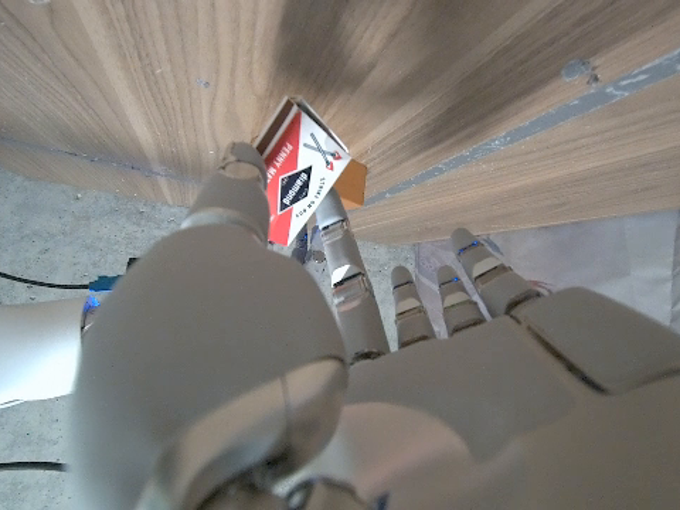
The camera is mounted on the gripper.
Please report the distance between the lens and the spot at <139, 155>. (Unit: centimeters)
It's about 38.2 centimeters away.
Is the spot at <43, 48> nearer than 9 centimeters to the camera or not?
no
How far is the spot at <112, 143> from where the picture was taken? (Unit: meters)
0.362 meters.
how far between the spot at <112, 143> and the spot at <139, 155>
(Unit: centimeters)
Just about 2.5 centimeters.
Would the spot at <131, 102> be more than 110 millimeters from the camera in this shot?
yes
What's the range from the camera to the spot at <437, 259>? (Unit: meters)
Estimated at 0.669 meters.
